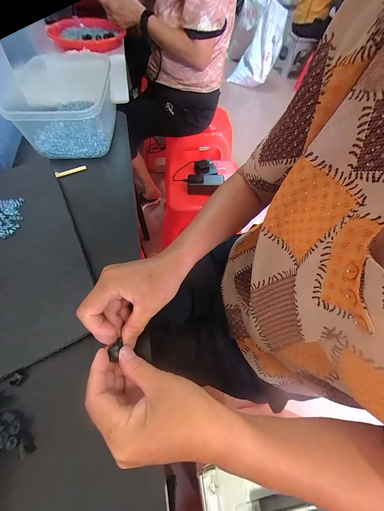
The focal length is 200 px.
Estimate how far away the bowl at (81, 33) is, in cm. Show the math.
Edge pixels: (46, 31), (125, 35)
Real size ~ 26.7 cm
Size in pixels = sqrt((125 - 46)**2 + (35 - 31)**2) = 79 px
Distance = focal length * real size / size in pixels = 200 * 26.7 / 79 = 67.6 cm
